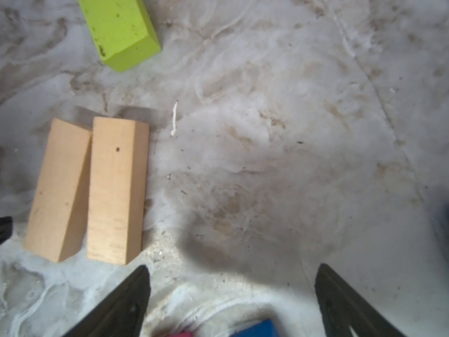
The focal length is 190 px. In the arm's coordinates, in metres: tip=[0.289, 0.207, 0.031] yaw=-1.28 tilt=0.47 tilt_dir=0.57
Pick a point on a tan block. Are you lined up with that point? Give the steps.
Tan block: pixel (120, 144)
Spot straight below the gripper: (235, 257)
Error right in the picture ≈ -0.059 m
Error up in the picture ≈ 0.061 m
Picture right, in the arm's axes = (cos(yaw), sin(yaw)) = (cos(-1.28), sin(-1.28)) = (0.287, -0.958)
Picture up, in the arm's axes = (-sin(yaw), cos(yaw)) = (0.958, 0.287)
Move = error right * picture right + error up * picture up = -0.059 * (0.287, -0.958) + 0.061 * (0.958, 0.287) = (0.042, 0.074) m
Target = tip + move = (0.289, 0.207) + (0.042, 0.074) = (0.331, 0.281) m
Length of the move = sqrt(0.042^2 + 0.074^2) = 0.085 m
Lined up (within 0.02 m)? 0.085 >= 0.02, so no
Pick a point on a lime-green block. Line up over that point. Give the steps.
Lime-green block: pixel (118, 21)
Spot straight below the gripper: (235, 257)
Error right in the picture ≈ -0.058 m
Error up in the picture ≈ 0.121 m
Picture right, in the arm's axes = (cos(yaw), sin(yaw)) = (cos(-1.28), sin(-1.28)) = (0.287, -0.958)
Picture up, in the arm's axes = (-sin(yaw), cos(yaw)) = (0.958, 0.287)
Move = error right * picture right + error up * picture up = -0.058 * (0.287, -0.958) + 0.121 * (0.958, 0.287) = (0.099, 0.090) m
Target = tip + move = (0.289, 0.207) + (0.099, 0.090) = (0.388, 0.297) m
Length of the move = sqrt(0.099^2 + 0.090^2) = 0.134 m
Lined up before moving (within 0.02 m)? 0.134 >= 0.02, so no
